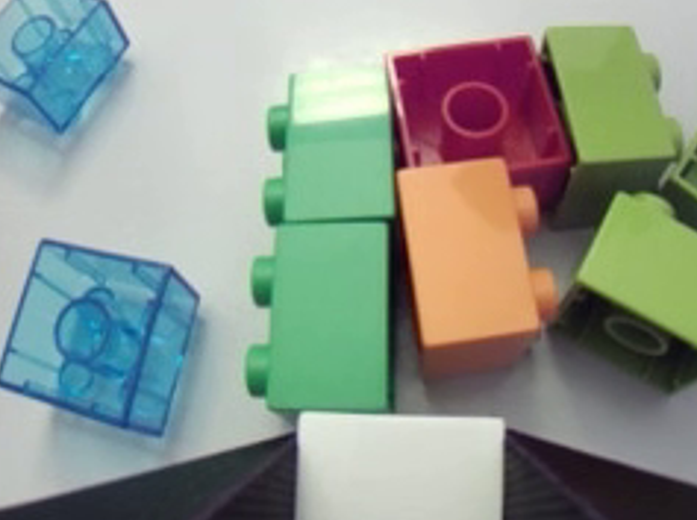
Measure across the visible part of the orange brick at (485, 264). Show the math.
Physical size ~ 1.9 cm
Edge pixels: (410, 274), (527, 259)
Apparent size = sqrt((527 - 410)**2 + (274 - 259)**2) = 118 px
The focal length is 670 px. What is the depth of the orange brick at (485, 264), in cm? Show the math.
Depth = focal length * physical size / apparent size = 670 * 1.9 / 118 = 10.8 cm
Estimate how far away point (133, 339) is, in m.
0.120
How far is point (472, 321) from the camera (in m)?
0.104
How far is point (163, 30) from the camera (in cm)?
16.6
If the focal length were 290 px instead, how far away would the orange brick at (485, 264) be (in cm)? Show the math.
Depth = focal length * physical size / apparent size = 290 * 1.9 / 118 = 4.7 cm
